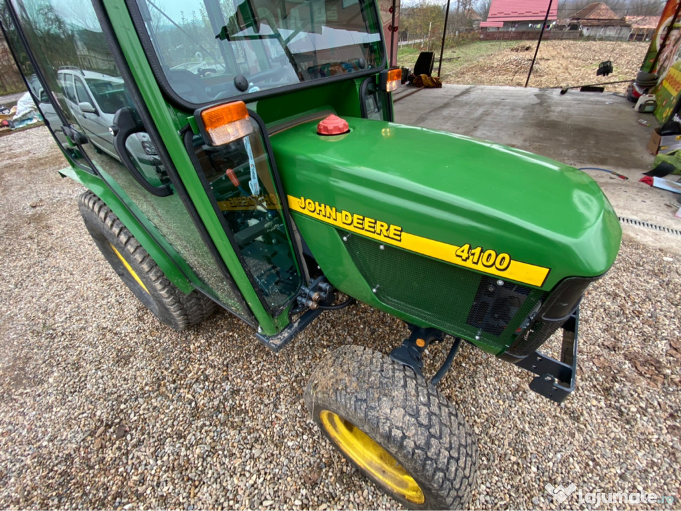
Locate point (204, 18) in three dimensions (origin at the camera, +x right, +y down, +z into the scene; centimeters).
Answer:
(-48, -83, 118)

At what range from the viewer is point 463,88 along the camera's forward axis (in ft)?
30.6

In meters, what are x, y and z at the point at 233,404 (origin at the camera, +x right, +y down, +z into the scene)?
(-0.61, 0.84, 1.90)

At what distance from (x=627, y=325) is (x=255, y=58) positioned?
2.77 metres

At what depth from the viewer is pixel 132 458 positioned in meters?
1.69

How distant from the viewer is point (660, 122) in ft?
18.8

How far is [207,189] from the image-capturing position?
1226 millimetres

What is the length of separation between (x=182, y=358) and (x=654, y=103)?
8.89 metres

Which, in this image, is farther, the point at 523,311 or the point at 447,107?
the point at 447,107

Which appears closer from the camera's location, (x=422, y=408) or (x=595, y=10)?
(x=422, y=408)

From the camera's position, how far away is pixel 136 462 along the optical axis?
1.67 meters

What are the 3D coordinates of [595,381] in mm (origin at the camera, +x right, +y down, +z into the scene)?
(1470, 726, 1928)

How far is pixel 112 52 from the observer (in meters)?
0.97

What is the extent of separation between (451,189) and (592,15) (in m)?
38.8

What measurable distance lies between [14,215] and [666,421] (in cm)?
637

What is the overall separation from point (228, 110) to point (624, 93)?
1075 centimetres

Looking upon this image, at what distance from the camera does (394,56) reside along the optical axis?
875 centimetres

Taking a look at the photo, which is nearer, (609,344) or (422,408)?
(422,408)

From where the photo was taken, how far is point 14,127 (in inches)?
320

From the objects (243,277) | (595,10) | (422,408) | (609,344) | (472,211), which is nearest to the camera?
(472,211)

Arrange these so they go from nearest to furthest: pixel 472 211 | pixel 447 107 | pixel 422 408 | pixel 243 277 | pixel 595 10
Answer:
pixel 472 211 → pixel 422 408 → pixel 243 277 → pixel 447 107 → pixel 595 10

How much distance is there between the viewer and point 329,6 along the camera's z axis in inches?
60.8

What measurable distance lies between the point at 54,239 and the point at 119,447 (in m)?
2.91
